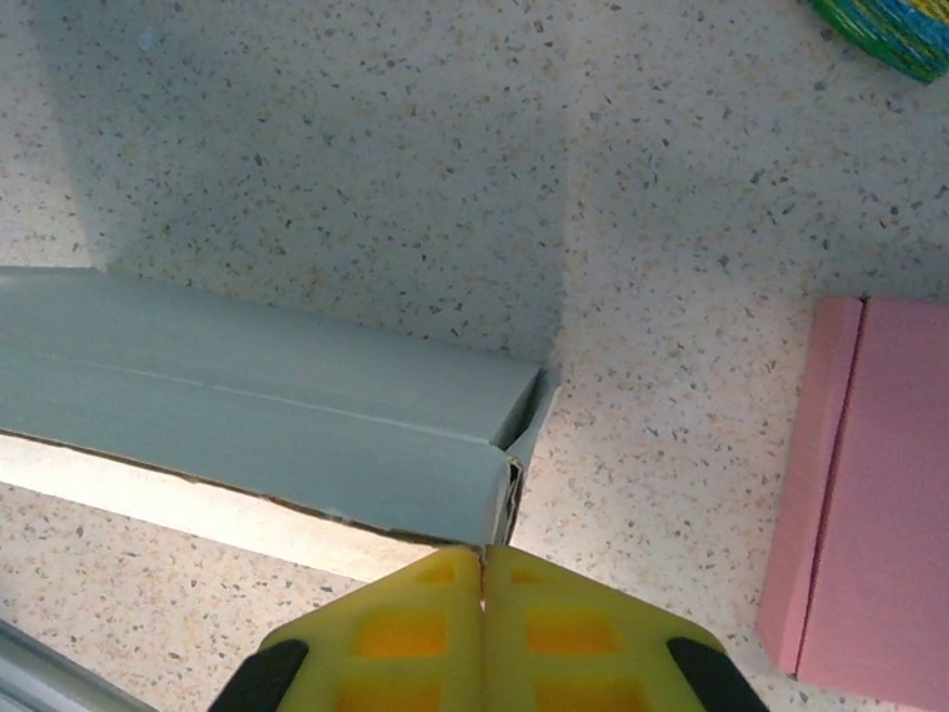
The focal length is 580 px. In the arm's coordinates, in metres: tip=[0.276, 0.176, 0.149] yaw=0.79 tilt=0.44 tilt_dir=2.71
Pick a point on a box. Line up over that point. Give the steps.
Box: at (267, 408)
Where the gripper would land: (539, 431)
Gap right in the picture ≈ -0.063 m
Gap up in the picture ≈ 0.021 m
Picture right, in the arm's axes = (cos(yaw), sin(yaw)) = (cos(0.79), sin(0.79)) = (0.704, 0.710)
Picture up, in the arm's axes = (-sin(yaw), cos(yaw)) = (-0.710, 0.704)
Move = gap right × picture right + gap up × picture up = -0.063 × (0.704, 0.710) + 0.021 × (-0.710, 0.704) = (-0.059, -0.030) m
Target = tip + move = (0.276, 0.176) + (-0.059, -0.030) = (0.217, 0.146) m
Distance to move = √((-0.059)² + (-0.030)²) = 0.066 m
Already lined up (within 0.02 m)? 0.066 ≥ 0.02, so no
